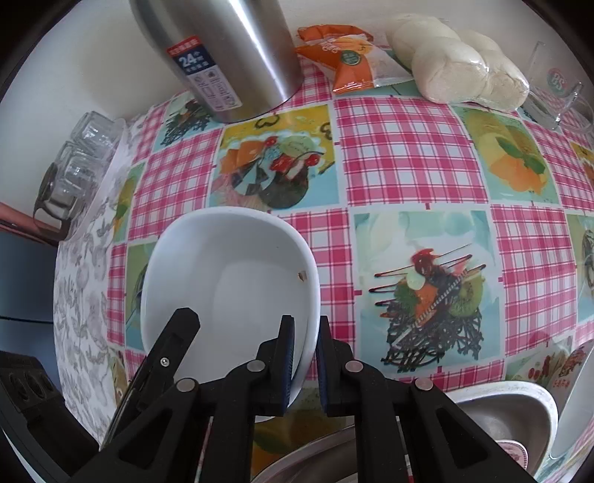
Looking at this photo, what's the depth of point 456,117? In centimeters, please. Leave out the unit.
15.1
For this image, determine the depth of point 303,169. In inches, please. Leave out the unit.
7.0
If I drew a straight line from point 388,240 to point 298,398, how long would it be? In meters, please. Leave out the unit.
0.131
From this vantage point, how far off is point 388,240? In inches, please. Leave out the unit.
6.0
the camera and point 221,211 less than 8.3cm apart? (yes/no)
no
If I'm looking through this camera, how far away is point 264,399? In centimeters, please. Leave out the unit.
6.6
